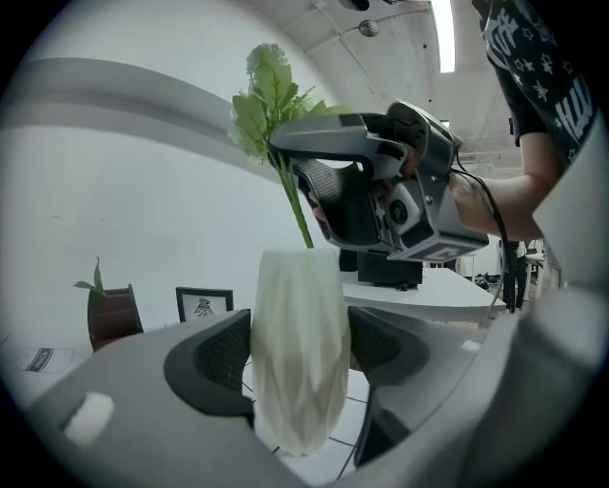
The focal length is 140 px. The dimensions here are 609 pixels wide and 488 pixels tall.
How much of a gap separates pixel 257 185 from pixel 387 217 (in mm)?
662

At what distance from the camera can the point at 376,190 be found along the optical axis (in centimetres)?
13.0

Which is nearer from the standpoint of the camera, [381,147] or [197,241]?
[381,147]

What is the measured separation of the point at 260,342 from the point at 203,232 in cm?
51.6

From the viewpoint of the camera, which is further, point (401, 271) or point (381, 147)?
point (401, 271)

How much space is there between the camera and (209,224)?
0.477 metres

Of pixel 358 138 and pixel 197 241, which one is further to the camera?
pixel 197 241

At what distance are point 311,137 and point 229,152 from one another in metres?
0.632

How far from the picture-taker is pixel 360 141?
8.9 centimetres

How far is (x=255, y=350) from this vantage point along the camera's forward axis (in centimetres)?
7.2

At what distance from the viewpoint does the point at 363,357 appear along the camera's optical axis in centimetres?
6.3

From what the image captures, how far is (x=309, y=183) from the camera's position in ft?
0.409

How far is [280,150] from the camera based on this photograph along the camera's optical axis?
105 mm

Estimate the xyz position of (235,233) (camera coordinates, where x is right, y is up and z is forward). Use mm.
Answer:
(-275, 30, 561)

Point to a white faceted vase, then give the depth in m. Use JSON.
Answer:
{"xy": [298, 304], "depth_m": 0.069}

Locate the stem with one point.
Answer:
[298, 205]

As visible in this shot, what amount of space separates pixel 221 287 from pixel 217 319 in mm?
525

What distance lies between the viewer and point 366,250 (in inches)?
5.23

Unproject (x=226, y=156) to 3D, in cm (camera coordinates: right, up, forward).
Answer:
(-32.4, 36.5, 52.5)
